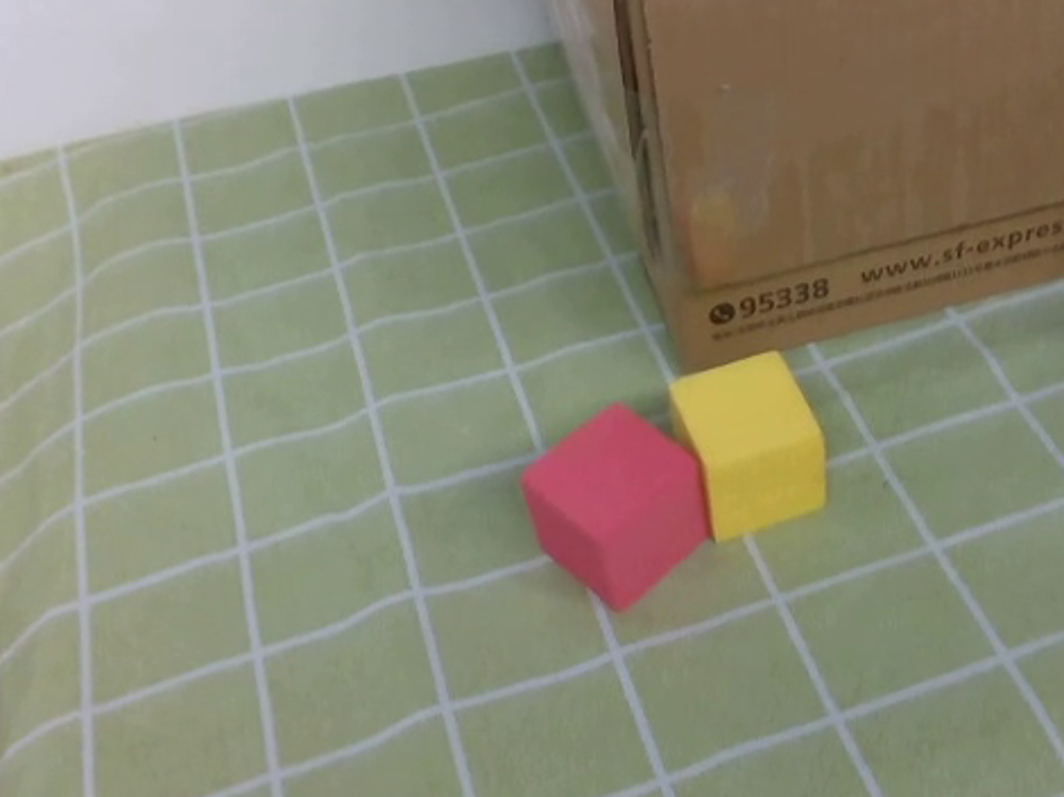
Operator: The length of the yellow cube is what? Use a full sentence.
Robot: Judging from the image, the yellow cube is about 49 mm long.
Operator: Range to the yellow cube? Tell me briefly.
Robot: The scene depth at the yellow cube is 388 mm.
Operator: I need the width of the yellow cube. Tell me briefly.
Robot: The estimated width of the yellow cube is 35 mm.
